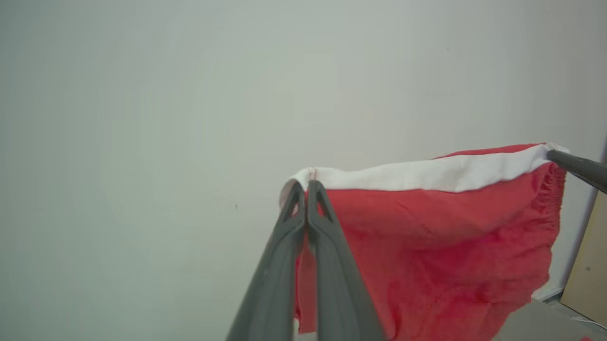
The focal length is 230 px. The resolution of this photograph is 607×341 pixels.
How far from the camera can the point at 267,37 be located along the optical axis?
416mm

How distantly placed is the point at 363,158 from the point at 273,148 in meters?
0.19

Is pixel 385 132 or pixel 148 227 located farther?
pixel 385 132

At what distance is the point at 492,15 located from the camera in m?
0.55

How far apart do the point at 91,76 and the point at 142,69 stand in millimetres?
74

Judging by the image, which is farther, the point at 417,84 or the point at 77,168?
the point at 417,84

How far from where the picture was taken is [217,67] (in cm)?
38.7

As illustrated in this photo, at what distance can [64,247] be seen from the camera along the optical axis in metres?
0.35

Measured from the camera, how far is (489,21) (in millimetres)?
546

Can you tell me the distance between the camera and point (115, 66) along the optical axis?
1.151ft

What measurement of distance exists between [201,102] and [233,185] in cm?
14.8

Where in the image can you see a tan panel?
(588, 264)

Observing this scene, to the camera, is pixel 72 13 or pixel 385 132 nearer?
pixel 72 13

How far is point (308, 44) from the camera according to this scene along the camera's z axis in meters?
0.44

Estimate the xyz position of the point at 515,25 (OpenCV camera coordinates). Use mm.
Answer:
(555, -362, 562)

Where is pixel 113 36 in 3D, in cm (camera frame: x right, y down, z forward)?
(-29.8, -20.7, 35.8)

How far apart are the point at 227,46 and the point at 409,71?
15.28 inches

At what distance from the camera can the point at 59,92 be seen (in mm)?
334
